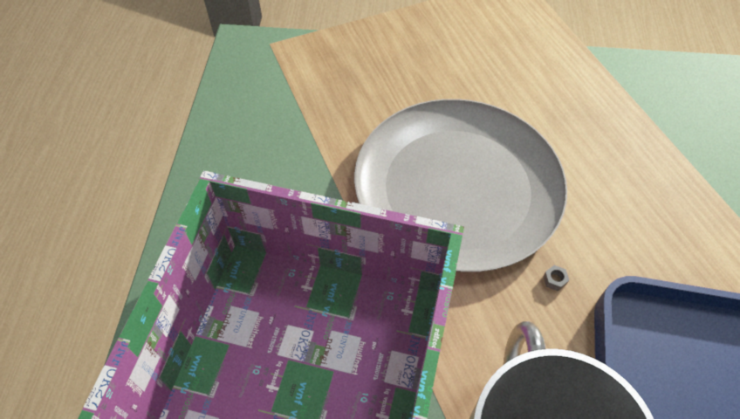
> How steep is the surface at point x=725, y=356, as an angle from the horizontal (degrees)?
0
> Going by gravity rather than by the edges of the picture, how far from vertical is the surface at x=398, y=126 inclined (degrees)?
62
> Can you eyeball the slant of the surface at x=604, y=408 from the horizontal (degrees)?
88
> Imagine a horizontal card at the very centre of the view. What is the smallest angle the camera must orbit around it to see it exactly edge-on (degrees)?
57
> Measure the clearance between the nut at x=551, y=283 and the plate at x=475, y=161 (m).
0.016
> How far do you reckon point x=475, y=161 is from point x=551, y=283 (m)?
0.128
